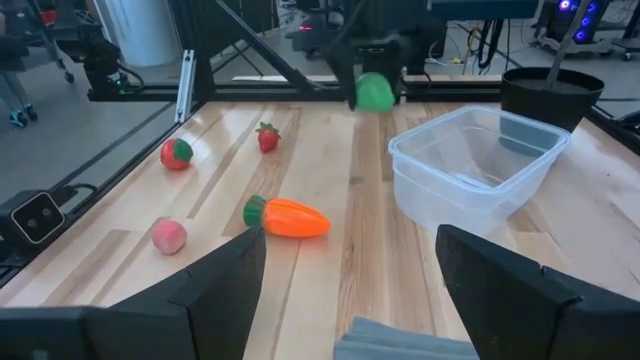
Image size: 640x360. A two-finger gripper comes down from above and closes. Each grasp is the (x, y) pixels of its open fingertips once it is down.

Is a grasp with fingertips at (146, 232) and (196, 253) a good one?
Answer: Yes

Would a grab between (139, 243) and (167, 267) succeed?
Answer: No

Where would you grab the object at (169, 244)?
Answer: [[144, 253], [196, 231]]

